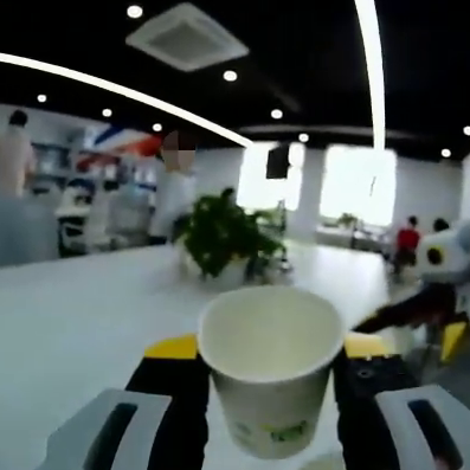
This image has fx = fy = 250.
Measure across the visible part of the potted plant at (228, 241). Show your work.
Real span ≈ 33.6 cm
Opposite edges: (197, 200), (254, 276)
Span in the image = √((254 − 197)² + (276 − 200)²) = 95 px
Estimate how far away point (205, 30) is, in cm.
160.6
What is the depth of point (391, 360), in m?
0.07
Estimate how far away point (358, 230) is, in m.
3.09
